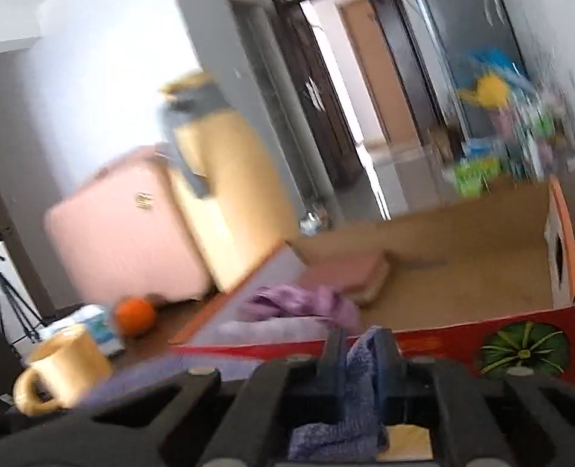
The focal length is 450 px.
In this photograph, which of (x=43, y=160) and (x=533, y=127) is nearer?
(x=533, y=127)

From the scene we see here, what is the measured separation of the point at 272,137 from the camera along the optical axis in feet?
12.033

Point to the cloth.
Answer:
(358,377)

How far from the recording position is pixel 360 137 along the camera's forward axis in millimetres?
5116

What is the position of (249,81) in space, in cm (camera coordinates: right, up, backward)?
(-33.0, 122.7, -349.7)

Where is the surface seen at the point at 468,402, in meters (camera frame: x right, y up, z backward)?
(0.035, -0.034, -0.079)

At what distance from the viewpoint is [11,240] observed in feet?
13.216

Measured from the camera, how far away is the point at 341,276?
1.598ft

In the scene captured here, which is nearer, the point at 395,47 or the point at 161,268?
the point at 161,268

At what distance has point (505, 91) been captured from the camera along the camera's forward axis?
2237 mm

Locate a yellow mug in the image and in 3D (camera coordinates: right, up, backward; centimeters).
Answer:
[59,368], at (-29.6, -16.8, -50.4)

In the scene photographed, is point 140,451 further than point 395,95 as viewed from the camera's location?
No

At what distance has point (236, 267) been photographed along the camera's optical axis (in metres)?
0.585

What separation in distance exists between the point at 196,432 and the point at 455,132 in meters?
4.104

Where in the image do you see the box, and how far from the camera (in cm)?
[527,344], 23.2 cm

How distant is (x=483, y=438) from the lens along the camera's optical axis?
0.213 feet

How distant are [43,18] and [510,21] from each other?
12.083ft

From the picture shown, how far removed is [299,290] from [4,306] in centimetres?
269.3

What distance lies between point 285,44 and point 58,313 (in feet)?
12.083

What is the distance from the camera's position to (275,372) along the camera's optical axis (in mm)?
100
